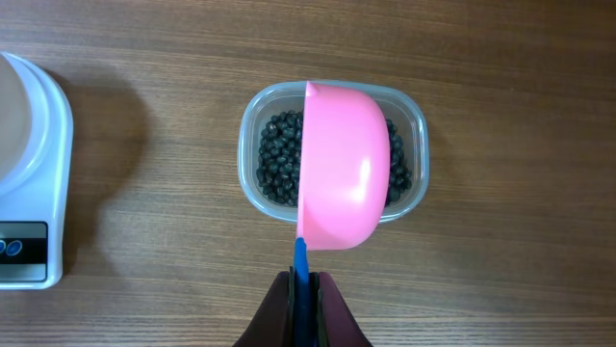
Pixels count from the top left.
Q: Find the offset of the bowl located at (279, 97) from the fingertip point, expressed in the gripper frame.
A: Left 23 millimetres, up 18 millimetres, forward 200 millimetres
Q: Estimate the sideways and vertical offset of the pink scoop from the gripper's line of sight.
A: Right 14 millimetres, up 36 millimetres
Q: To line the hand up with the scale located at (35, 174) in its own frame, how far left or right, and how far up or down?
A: Left 249 millimetres, down 48 millimetres
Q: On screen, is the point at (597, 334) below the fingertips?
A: Yes
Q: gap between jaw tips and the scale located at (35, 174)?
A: 312 millimetres
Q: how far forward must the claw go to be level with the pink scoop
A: 28 millimetres
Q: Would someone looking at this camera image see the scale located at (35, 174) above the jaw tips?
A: Yes
